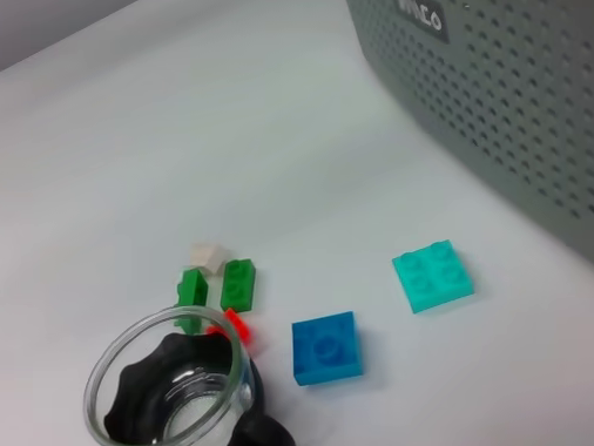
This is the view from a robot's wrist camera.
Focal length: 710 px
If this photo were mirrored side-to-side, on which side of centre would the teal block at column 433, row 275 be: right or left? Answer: left
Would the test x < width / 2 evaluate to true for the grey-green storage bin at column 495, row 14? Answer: no
